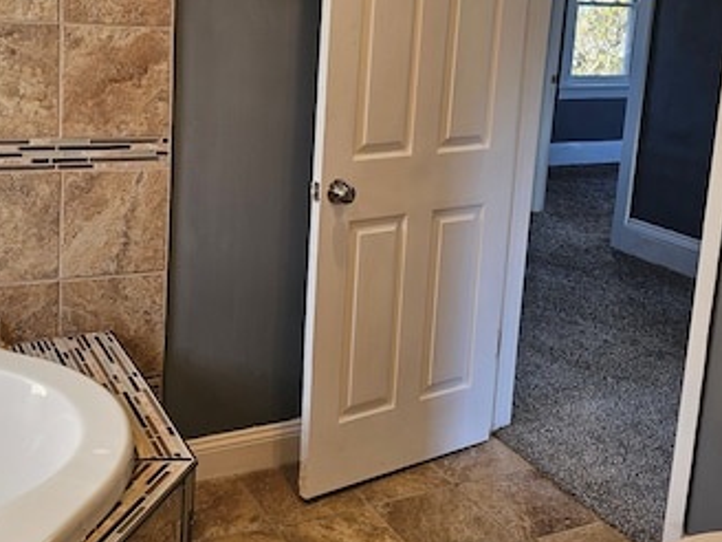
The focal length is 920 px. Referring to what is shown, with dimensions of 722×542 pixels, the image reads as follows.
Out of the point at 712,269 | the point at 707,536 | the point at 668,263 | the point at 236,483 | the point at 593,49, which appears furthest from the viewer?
the point at 593,49

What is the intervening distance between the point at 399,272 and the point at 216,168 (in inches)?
23.0

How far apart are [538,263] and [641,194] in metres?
0.77

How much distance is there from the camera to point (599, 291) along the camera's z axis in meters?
4.60

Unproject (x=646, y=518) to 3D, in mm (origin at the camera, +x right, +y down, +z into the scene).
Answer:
(765, 663, 2688)

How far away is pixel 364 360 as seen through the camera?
2610mm

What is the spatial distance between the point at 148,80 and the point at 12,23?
0.36m

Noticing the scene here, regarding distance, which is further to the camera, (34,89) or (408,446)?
(408,446)

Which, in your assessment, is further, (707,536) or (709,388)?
(709,388)

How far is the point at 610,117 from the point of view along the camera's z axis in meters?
7.67

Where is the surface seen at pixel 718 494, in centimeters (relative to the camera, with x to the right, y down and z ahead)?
(84, 52, 236)

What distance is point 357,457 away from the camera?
2.69 meters

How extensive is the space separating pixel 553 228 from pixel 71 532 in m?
4.61

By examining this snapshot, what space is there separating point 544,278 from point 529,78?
82.1 inches

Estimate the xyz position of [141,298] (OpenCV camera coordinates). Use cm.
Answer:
(-58, 7, 240)

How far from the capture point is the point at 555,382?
3.52 meters

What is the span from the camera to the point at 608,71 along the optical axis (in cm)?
758

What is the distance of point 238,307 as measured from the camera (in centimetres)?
258

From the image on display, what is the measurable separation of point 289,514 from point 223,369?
0.42 metres

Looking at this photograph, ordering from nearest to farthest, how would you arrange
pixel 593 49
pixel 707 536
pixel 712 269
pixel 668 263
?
pixel 707 536
pixel 712 269
pixel 668 263
pixel 593 49

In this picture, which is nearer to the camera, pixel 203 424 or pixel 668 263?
pixel 203 424

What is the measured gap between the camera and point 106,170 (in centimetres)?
225

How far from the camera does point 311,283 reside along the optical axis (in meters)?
2.45
